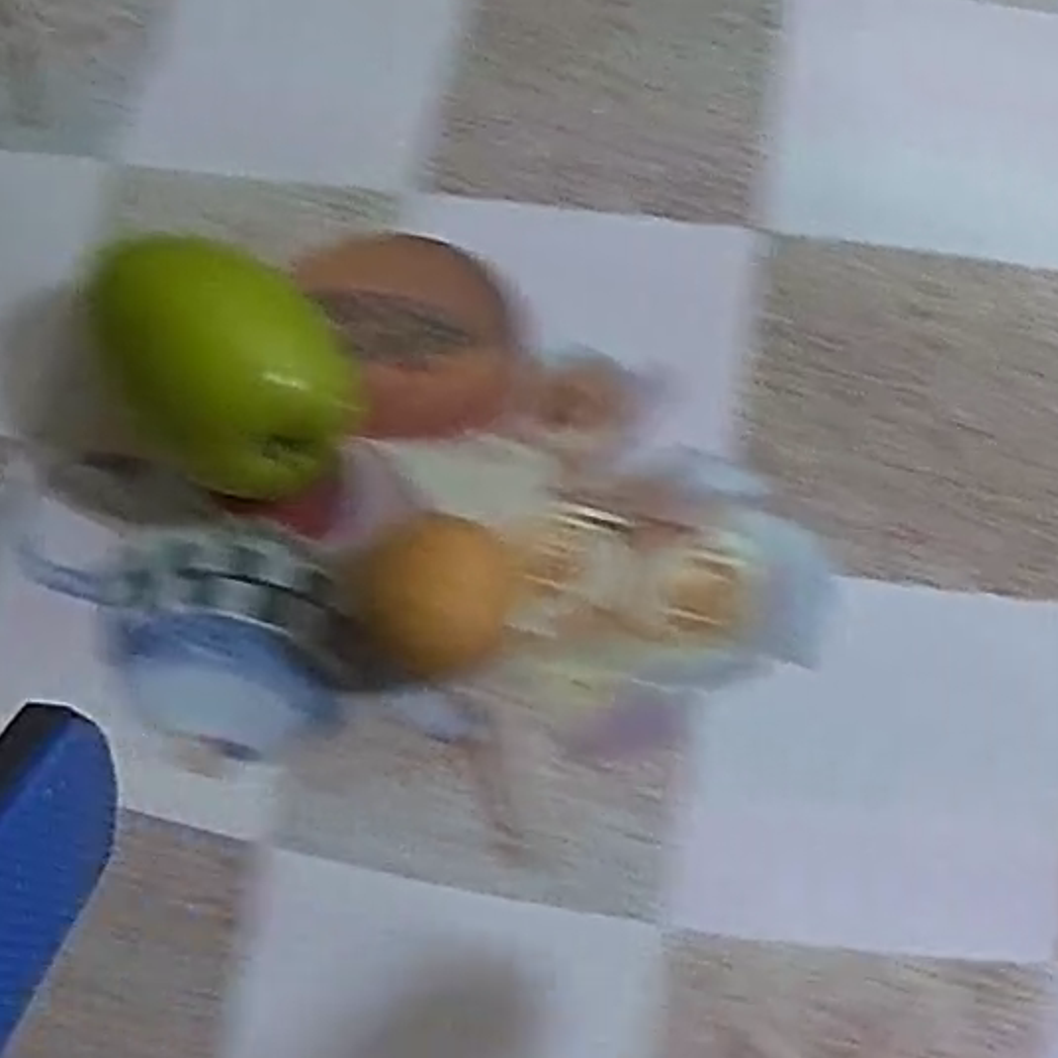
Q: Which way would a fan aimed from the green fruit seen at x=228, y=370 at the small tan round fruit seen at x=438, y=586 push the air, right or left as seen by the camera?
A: Right.
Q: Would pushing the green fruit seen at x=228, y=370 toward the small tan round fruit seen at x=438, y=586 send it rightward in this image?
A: Yes.
